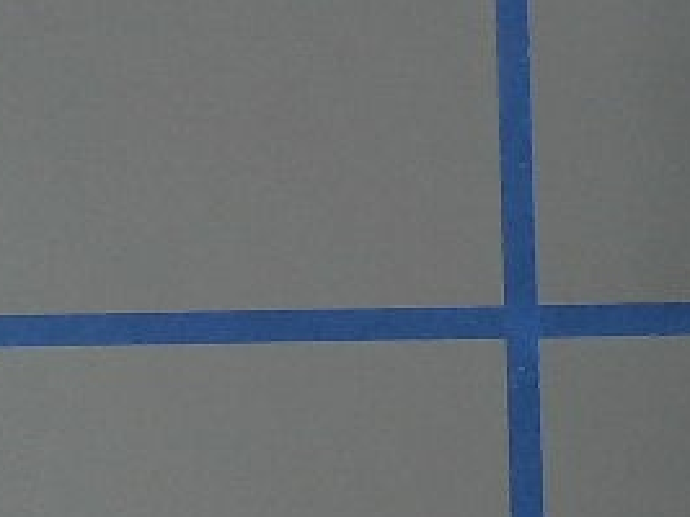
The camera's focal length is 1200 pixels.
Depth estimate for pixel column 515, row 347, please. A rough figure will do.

About 0.37 m.

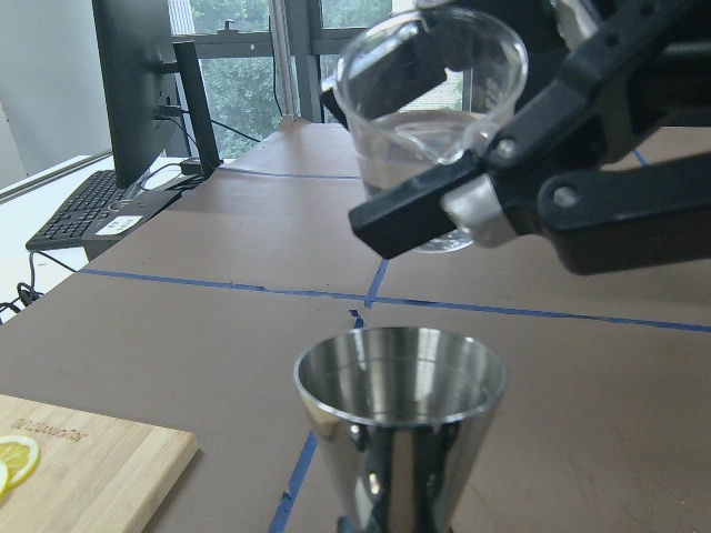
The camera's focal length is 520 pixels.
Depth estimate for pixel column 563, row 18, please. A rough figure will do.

About 0.14 m.

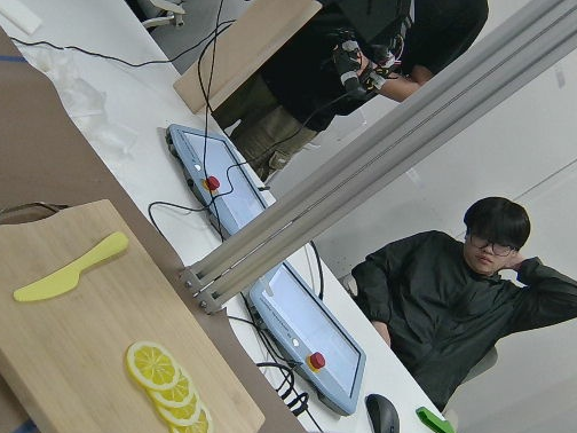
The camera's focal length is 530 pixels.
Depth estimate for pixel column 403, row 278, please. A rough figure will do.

About 1.81 m.

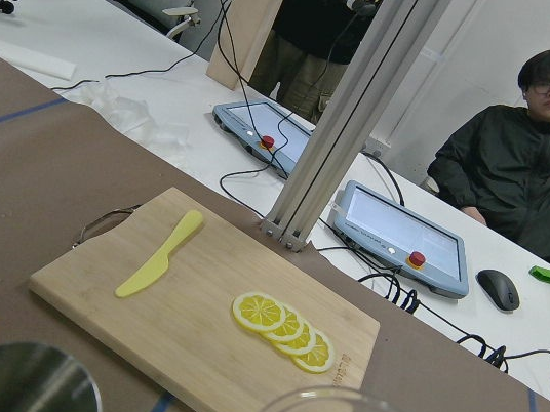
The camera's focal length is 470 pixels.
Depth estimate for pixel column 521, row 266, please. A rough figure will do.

About 1.18 m.

